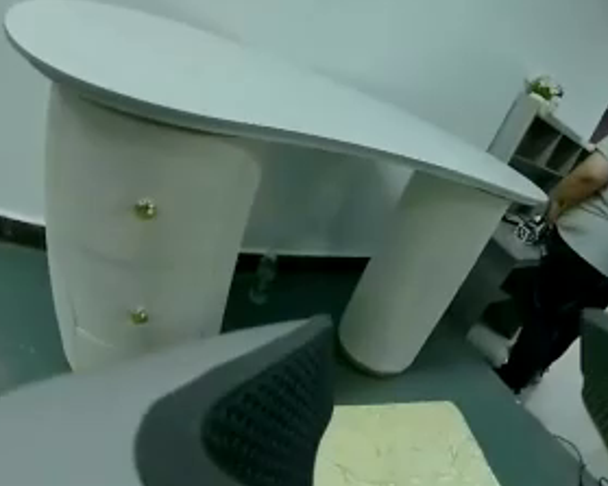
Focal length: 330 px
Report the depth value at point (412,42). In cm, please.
Estimated at 80.7 cm.
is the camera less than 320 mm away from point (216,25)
No
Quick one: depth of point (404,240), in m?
That's 0.848 m.
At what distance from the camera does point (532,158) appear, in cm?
About 121.3 cm from the camera.
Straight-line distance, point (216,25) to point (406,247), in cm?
Best guess: 71.9 cm.
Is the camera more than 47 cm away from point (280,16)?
Yes
